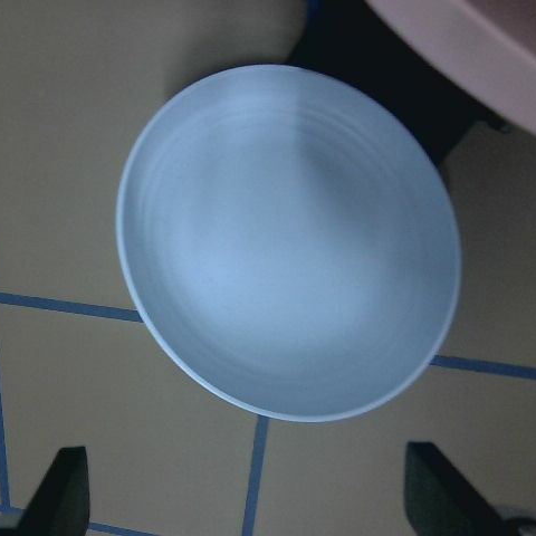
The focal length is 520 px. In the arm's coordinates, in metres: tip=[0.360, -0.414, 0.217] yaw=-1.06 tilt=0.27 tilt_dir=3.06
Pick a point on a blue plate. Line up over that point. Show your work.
Blue plate: pixel (288, 240)
Going straight down, the gripper lands at: (268, 252)
Gap right in the picture: about 0.013 m
Gap up in the picture: about 0.007 m
Picture right, in the arm's axes = (cos(yaw), sin(yaw)) = (cos(-1.06), sin(-1.06)) = (0.489, -0.872)
Picture up, in the arm's axes = (-sin(yaw), cos(yaw)) = (0.872, 0.489)
Move = gap right * picture right + gap up * picture up = 0.013 * (0.489, -0.872) + 0.007 * (0.872, 0.489) = (0.012, -0.008) m
Goal = tip + move = (0.360, -0.414) + (0.012, -0.008) = (0.372, -0.422) m
Distance to move = sqrt(0.012^2 + (-0.008)^2) = 0.014 m
Lined up already (within 0.02 m)? 0.014 < 0.02, so yes
